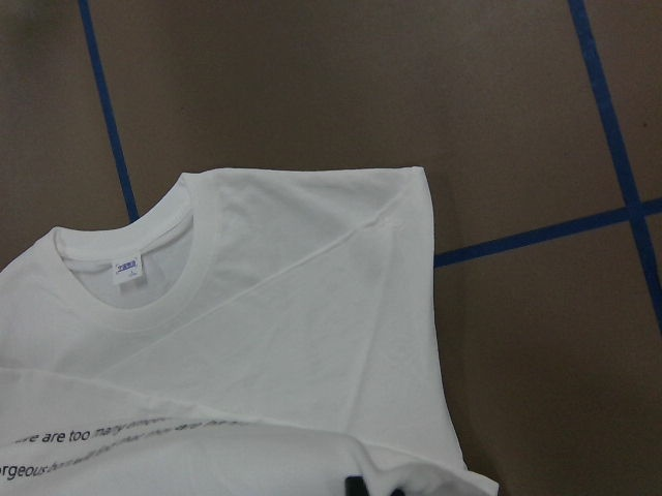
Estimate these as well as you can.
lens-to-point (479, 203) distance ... 37 cm.
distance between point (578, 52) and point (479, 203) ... 13 cm.
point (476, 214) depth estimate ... 37 cm.
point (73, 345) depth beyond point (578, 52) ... 11 cm.
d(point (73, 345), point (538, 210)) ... 43 cm.
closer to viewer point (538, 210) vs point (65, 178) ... Point (538, 210).
